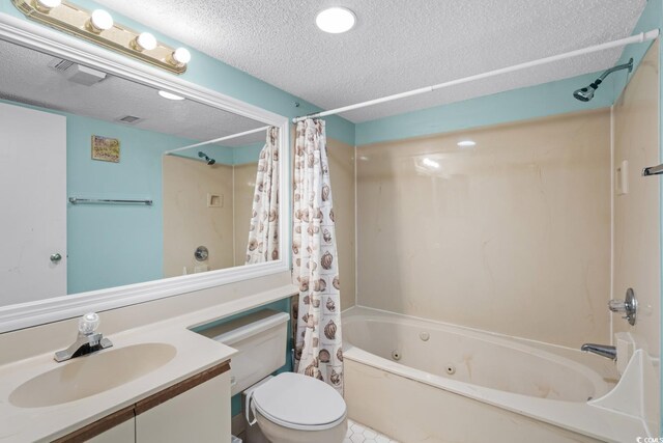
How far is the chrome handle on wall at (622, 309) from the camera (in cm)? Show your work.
Endpoints: (630, 287), (630, 325)
True size ≈ 18.4 cm
Size in pixels = 325 − 287 = 38 px
Focal length ≈ 290 px
Distance = focal length × true size / size in pixels = 290 × 18.4 / 38 = 140.4 cm
